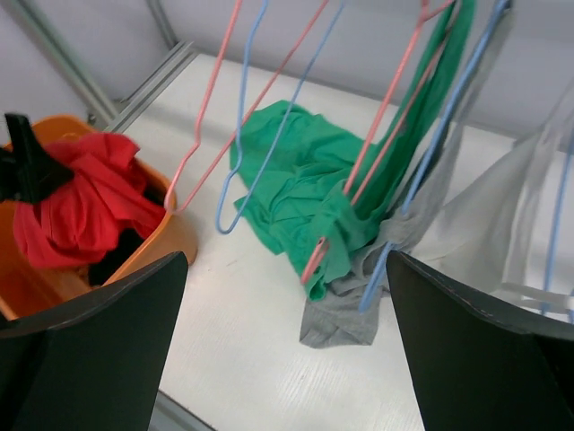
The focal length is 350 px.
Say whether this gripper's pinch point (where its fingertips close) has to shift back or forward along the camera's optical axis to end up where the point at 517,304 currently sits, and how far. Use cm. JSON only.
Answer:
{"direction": "forward", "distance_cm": 16.0}

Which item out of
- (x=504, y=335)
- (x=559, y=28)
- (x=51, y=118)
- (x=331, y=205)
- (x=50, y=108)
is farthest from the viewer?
(x=50, y=108)

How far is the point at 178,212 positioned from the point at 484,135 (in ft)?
2.006

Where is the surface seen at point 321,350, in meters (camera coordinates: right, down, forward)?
(0.052, 0.203, 0.544)

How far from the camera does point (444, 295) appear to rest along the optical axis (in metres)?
0.097

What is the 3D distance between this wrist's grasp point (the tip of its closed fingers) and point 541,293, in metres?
0.214

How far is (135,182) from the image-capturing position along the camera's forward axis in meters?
0.546

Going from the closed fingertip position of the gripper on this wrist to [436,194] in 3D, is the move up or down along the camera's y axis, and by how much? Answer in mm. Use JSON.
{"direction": "up", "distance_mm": 42}

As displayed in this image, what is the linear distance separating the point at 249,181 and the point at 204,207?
104 mm

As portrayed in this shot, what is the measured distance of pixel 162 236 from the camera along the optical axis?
1.641ft

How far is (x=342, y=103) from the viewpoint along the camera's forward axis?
79.1 cm

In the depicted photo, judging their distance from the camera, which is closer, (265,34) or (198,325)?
(198,325)

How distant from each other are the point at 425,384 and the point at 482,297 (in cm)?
3.7

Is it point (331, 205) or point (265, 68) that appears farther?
point (265, 68)

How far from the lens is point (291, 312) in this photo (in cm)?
58.0

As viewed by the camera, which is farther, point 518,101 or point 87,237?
point 518,101

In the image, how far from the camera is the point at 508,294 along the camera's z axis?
311 mm

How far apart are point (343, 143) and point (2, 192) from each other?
21.90 inches

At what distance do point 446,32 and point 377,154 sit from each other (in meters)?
0.149

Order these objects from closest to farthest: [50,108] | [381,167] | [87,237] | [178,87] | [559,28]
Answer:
[381,167], [87,237], [559,28], [50,108], [178,87]

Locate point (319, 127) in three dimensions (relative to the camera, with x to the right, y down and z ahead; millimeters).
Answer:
(65, -187, 710)

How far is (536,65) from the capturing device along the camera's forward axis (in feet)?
1.918

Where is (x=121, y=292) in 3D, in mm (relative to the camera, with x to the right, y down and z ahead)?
(-47, 20, 99)

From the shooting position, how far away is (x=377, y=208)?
428mm

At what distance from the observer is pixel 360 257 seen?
0.461m

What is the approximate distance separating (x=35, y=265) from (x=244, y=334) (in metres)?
0.321

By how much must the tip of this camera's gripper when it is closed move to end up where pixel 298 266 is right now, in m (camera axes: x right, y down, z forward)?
(0.019, 0.062, 0.458)
